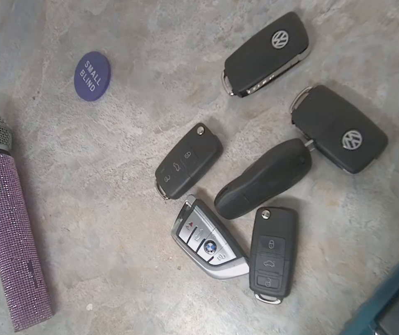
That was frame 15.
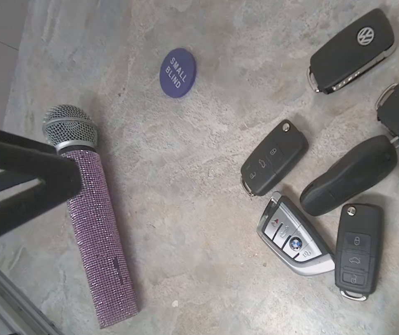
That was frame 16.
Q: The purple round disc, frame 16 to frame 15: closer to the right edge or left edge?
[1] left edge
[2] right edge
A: [1] left edge
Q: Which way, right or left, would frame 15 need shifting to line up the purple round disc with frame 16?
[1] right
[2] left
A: [1] right
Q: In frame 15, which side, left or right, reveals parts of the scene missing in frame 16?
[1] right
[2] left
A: [1] right
